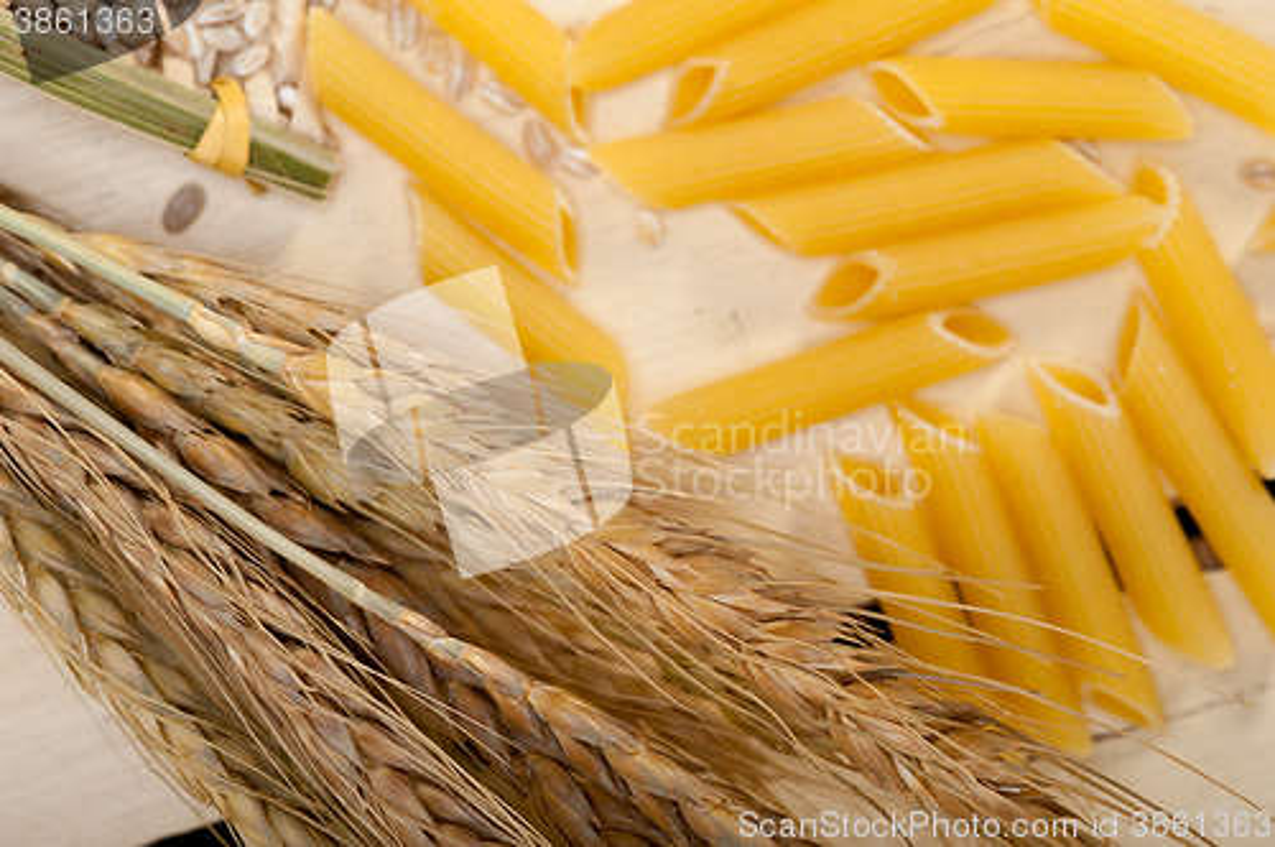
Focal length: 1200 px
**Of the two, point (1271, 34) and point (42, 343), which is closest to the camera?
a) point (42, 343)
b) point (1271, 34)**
a)

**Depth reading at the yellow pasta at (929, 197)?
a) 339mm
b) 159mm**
b)

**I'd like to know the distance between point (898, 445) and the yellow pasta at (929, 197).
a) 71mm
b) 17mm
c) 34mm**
c)

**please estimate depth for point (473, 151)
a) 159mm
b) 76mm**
a)

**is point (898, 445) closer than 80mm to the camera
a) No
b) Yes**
a)

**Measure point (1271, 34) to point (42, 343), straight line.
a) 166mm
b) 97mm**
a)

